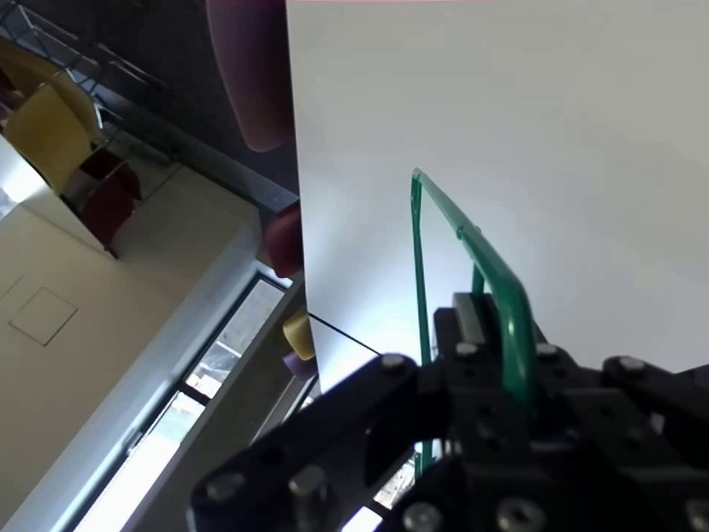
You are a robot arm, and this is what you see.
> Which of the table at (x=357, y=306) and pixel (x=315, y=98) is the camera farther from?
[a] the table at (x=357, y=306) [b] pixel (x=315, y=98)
a
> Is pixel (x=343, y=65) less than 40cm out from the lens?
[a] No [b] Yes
a
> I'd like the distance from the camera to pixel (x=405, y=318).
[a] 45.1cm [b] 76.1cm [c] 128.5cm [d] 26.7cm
c
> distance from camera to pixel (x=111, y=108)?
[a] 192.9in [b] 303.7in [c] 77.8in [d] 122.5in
d
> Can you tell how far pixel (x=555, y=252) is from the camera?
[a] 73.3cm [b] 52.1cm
a
